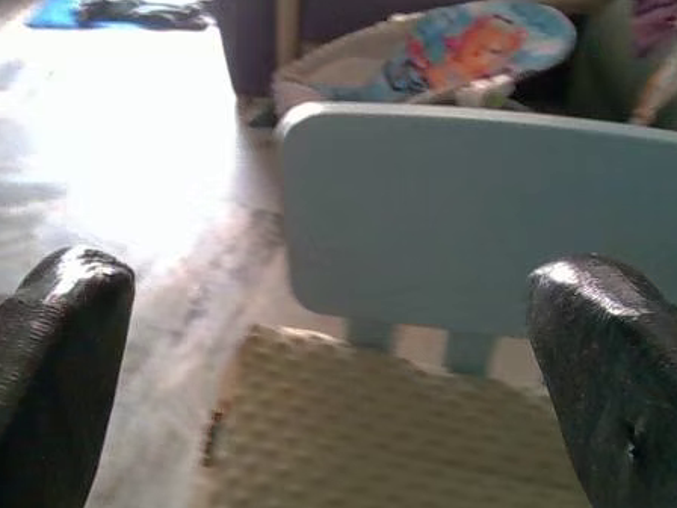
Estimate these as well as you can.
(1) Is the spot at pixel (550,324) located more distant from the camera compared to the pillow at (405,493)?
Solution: nope
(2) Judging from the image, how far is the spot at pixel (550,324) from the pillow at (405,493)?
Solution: approx. 40.4 cm
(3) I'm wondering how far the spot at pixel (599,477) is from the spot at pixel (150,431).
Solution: approx. 96.1 cm
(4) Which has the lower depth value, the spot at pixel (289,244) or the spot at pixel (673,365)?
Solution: the spot at pixel (673,365)
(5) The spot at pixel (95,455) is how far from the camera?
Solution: approx. 8.8 cm
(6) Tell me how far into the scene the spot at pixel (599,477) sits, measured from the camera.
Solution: approx. 8.1 cm
